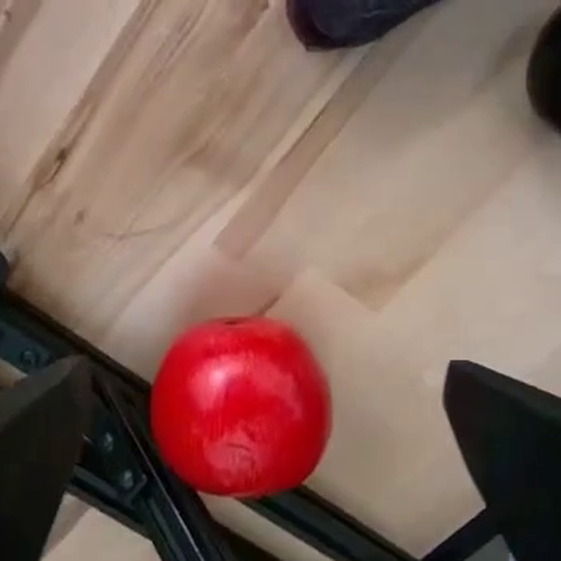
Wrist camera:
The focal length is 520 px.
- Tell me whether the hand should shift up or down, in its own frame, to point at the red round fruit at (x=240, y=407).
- Down
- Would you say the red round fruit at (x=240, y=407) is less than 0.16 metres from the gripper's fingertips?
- Yes
